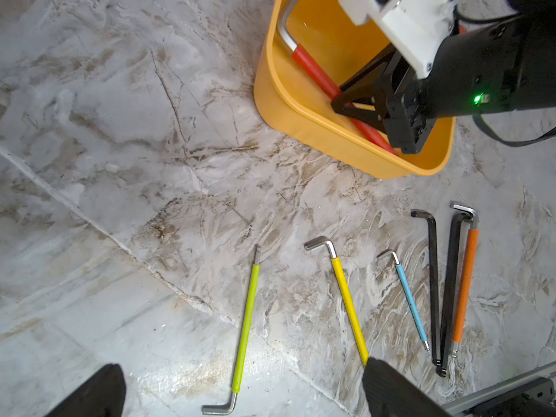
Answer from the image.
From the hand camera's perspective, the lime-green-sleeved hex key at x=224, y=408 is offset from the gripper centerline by 174 mm down.
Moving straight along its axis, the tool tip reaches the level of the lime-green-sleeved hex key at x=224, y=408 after 89 mm.
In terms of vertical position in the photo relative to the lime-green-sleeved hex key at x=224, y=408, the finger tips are further up.
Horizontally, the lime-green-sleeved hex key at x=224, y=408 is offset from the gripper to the left.
